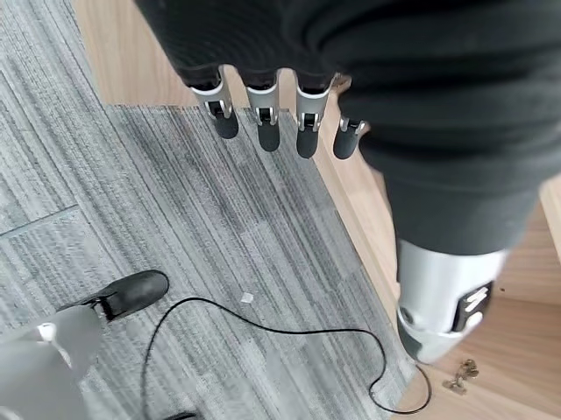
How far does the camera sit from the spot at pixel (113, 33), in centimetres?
Estimated at 33.8 cm.

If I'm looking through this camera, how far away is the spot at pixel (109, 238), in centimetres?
50.7 cm, roughly.

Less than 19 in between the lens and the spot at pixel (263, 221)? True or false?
false

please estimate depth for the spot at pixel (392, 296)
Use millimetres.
About 757 mm from the camera.

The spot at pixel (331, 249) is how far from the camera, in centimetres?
It's about 74.2 cm away.

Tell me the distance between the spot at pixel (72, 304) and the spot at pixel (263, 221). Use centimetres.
Close to 38.9 cm.

